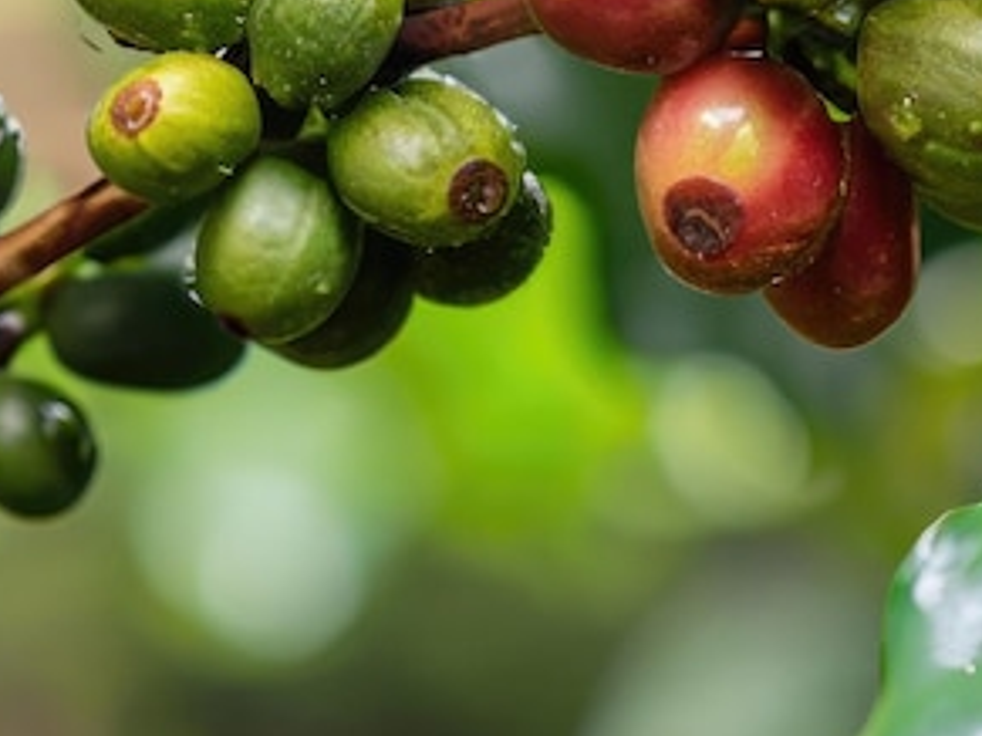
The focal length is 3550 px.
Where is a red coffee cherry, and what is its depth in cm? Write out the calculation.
Position in the image: (737, 173)
Endpoints: (730, 292), (744, 55)
Apparent size = √((744 − 730)² + (292 − 55)²) = 237 px
Actual size ≈ 1.4 cm
Depth = focal length × actual size ÷ apparent size = 3550 × 1.4 ÷ 237 = 21.0 cm
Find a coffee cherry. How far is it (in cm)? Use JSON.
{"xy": [980, 96], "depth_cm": 20.8}
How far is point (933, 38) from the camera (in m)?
0.210
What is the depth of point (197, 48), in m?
0.223
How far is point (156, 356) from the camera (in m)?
0.241
